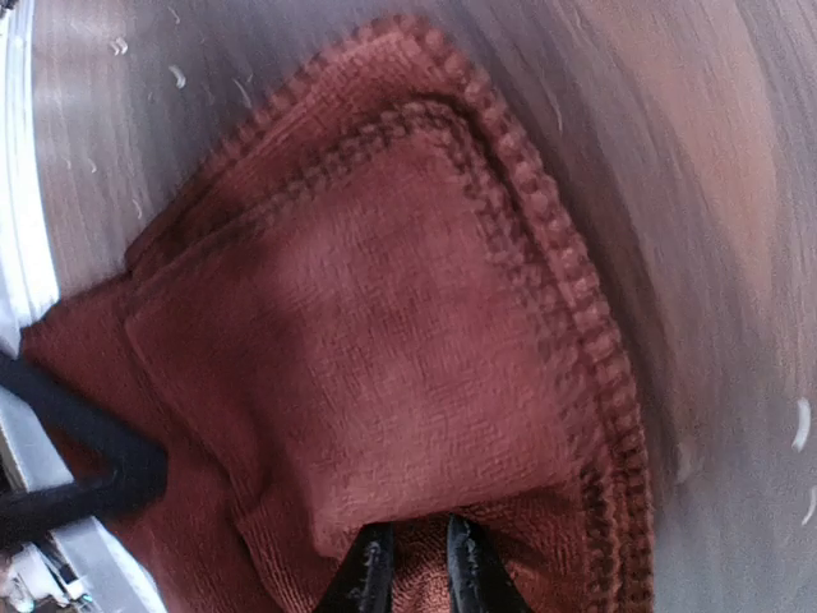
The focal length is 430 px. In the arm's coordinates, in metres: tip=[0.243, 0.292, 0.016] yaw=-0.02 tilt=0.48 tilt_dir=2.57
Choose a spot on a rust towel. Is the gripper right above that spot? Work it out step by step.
Rust towel: at (359, 331)
Spot straight below the gripper: (434, 517)
Error right in the image ≈ -0.010 m
Error up in the image ≈ 0.051 m
Image right, in the arm's axes = (cos(yaw), sin(yaw)) = (cos(-0.02), sin(-0.02)) = (1.000, -0.020)
Image up, in the arm's axes = (-sin(yaw), cos(yaw)) = (0.020, 1.000)
Move = error right * image right + error up * image up = -0.010 * (1.000, -0.020) + 0.051 * (0.020, 1.000) = (-0.009, 0.051) m
Target = tip + move = (0.243, 0.292) + (-0.009, 0.051) = (0.234, 0.343) m
Distance to move = sqrt((-0.009)^2 + 0.051^2) = 0.052 m
Lined up (within 0.02 m)? 0.052 >= 0.02, so no
